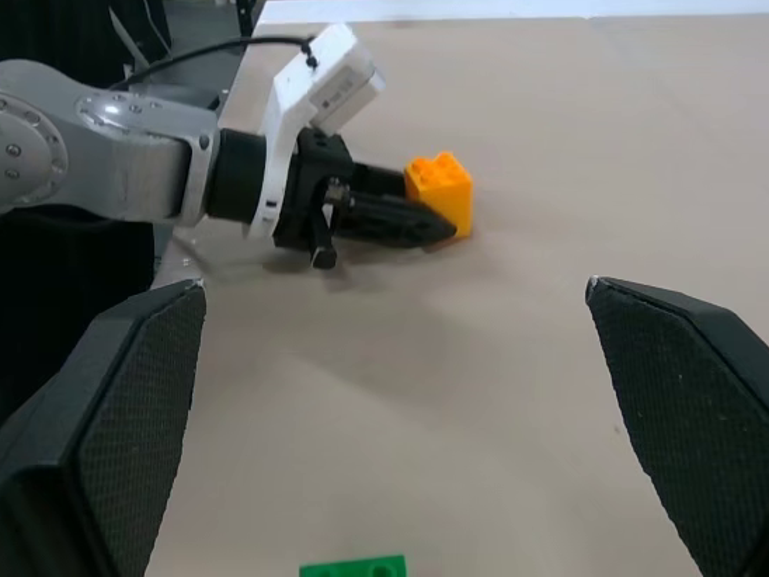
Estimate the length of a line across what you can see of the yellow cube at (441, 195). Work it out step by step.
True size ≈ 3.5 cm
Endpoints: (407, 195), (472, 195)
Size in the image = 472 - 407 = 65 px
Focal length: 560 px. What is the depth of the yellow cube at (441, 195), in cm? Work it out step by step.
Distance = focal length * true size / size in the image = 560 * 3.5 / 65 = 30.2 cm
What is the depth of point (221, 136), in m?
0.27
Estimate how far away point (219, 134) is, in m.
0.27
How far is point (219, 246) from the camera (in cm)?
32.7
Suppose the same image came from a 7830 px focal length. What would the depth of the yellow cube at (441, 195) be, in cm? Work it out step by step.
Distance = focal length * true size / size in the image = 7830 * 3.5 / 65 = 421.6 cm
